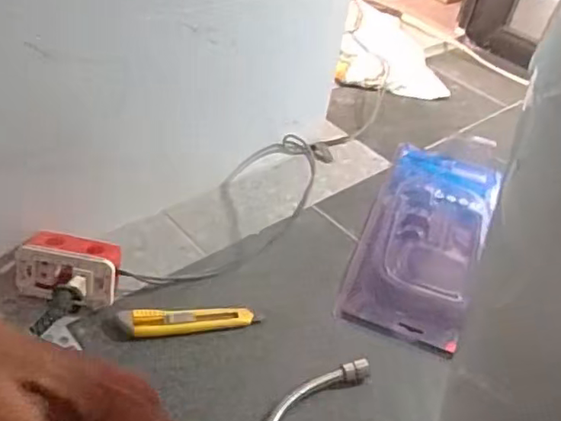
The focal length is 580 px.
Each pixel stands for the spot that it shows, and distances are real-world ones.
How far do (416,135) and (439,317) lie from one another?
49.0cm

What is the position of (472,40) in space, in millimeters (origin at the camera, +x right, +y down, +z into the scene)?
(457, -404, 1382)

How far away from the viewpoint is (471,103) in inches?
46.84

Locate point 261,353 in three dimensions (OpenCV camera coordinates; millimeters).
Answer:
(-21, 159, 640)

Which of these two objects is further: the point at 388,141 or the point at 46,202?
the point at 388,141

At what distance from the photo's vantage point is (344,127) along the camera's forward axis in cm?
105.8

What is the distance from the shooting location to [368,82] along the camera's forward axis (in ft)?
3.78

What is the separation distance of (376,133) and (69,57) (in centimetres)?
62.3

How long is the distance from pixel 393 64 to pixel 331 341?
2.483ft

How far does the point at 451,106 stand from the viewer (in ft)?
3.84

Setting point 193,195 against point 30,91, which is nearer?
point 30,91

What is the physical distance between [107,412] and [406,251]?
0.60 metres

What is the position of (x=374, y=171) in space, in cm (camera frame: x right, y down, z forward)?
(15.5, -6.3, 95.2)

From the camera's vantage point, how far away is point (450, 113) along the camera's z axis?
3.797 feet

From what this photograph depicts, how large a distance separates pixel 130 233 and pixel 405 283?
359 millimetres

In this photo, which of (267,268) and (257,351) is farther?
(267,268)

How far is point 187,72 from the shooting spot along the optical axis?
69.2 centimetres

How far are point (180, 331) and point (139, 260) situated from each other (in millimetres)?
130

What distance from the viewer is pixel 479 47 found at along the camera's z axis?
137.8 cm

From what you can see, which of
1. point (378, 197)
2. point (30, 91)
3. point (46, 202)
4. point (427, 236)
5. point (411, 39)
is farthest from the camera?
point (411, 39)

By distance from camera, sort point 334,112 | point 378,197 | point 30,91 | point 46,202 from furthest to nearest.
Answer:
point 334,112, point 378,197, point 46,202, point 30,91

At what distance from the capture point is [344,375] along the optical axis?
62.4 cm

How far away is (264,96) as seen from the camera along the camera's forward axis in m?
0.83
